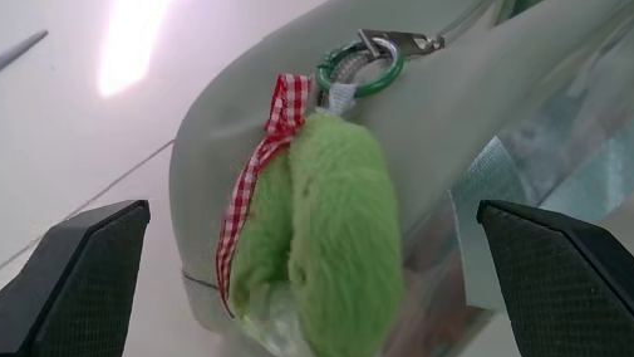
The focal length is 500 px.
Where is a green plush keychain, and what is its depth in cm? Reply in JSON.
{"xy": [318, 239], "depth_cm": 8.8}
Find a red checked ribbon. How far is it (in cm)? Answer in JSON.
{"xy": [290, 94], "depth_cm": 11.6}
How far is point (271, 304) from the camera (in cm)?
12.0
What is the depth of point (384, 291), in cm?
8.9
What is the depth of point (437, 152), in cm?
11.5
